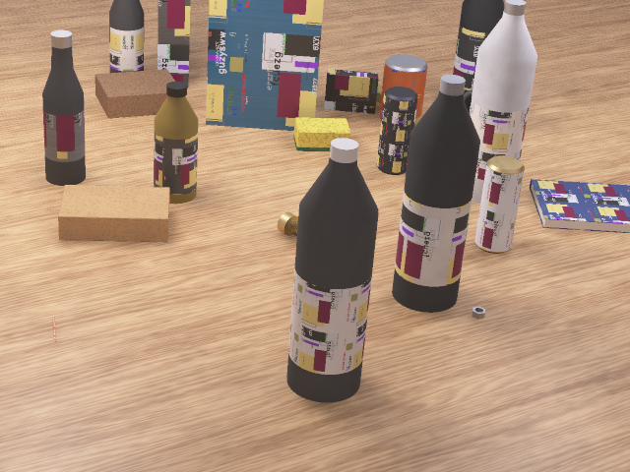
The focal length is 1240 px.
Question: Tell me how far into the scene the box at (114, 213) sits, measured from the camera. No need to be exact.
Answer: 6 ft

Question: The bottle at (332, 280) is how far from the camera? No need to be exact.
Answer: 4 ft

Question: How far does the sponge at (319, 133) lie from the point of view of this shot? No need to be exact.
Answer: 7 ft

